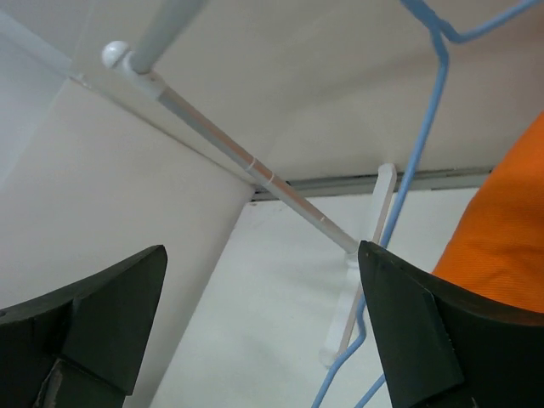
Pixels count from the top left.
Operator: At what distance from the camera does the spot at (342, 369) appear? A rough figure will do.
Robot: about 51 centimetres
Operator: camera to the spot at (418, 215) distance pls
A rough figure will do.
Robot: about 55 centimetres
Operator: How much distance separates the camera from the spot at (272, 300)? A rough figure will do.
Robot: about 71 centimetres
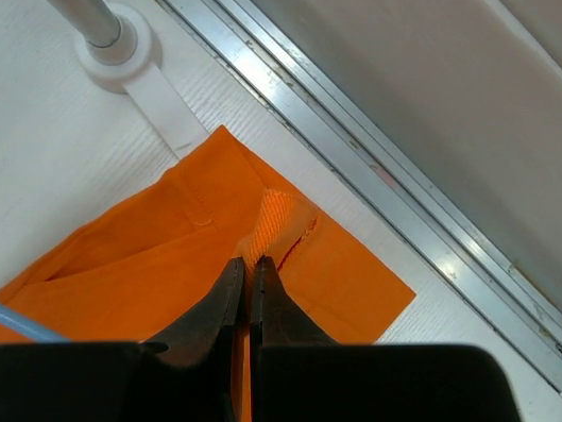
Operator: At what distance from the camera does the spot at (552, 375) appear? A rough figure will do.
Robot: about 36 centimetres
Operator: camera to the spot at (551, 343) distance pls
A rough figure will do.
Robot: about 37 centimetres
Operator: How much distance separates the camera from the spot at (87, 124)? A rough figure will do.
Robot: about 31 centimetres
